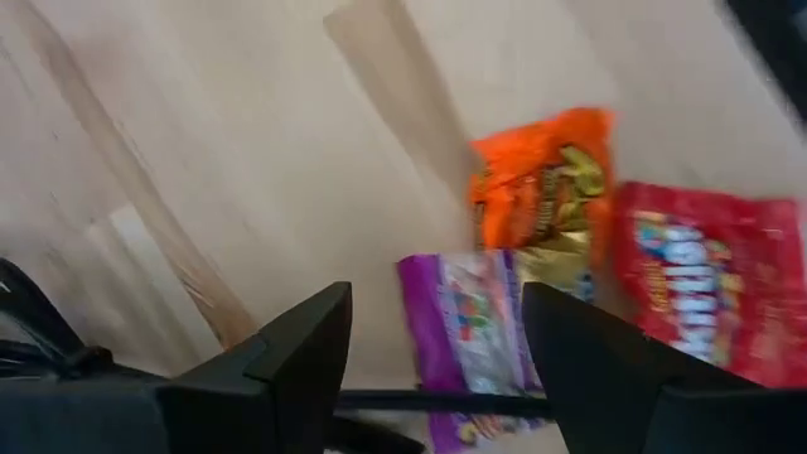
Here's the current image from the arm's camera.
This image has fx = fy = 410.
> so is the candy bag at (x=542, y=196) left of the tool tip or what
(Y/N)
N.
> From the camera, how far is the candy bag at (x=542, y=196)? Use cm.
It's 13.9cm away.
